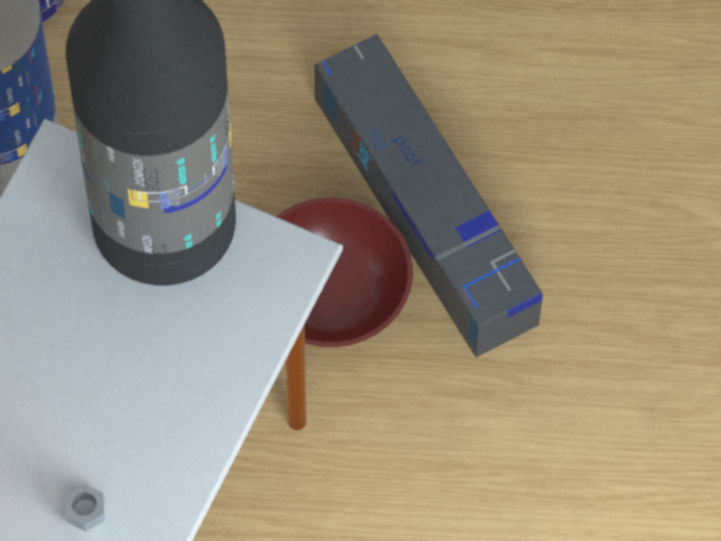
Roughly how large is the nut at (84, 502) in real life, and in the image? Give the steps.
Physical span ≈ 2.3 cm
Edge pixels: (84, 484), (84, 530)
Span in the image = 530 − 484 = 46 px
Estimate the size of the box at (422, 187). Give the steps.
Physical span ≈ 20.0 cm
Edge pixels: (339, 52), (515, 336)
Span in the image = √((515 − 339)² + (336 − 52)²) = 334 px
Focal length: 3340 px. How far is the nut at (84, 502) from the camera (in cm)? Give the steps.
Depth = focal length × physical span ÷ span in the image = 3340 × 2.3 ÷ 46 = 167.0 cm
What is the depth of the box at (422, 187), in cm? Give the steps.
Depth = focal length × physical span ÷ span in the image = 3340 × 20.0 ÷ 334 = 200.0 cm
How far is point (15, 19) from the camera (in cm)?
182.8
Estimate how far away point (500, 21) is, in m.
2.04
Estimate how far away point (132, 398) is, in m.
1.71
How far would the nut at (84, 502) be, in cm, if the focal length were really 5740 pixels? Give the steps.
Depth = focal length × physical span ÷ span in the image = 5740 × 2.3 ÷ 46 = 287.0 cm
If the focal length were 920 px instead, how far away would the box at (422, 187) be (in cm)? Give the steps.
Depth = focal length × physical span ÷ span in the image = 920 × 20.0 ÷ 334 = 55.1 cm
